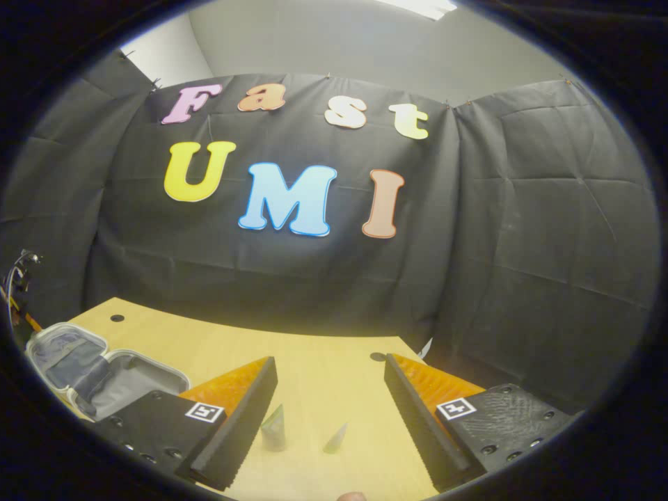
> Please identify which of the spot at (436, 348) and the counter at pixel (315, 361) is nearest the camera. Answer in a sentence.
Of the spot at (436, 348) and the counter at pixel (315, 361), the camera is closer to the counter at pixel (315, 361).
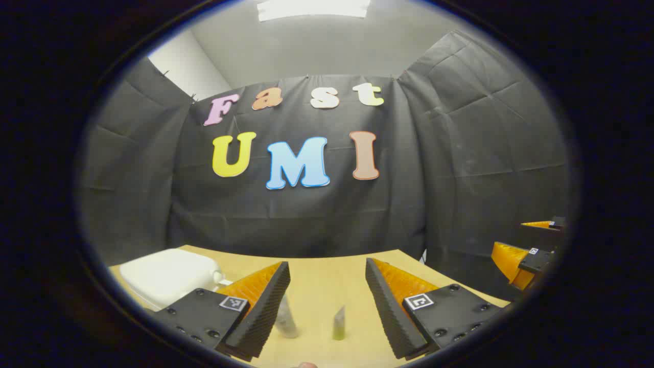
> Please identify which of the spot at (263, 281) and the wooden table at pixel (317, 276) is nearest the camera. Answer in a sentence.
Of the spot at (263, 281) and the wooden table at pixel (317, 276), the camera is closer to the spot at (263, 281).
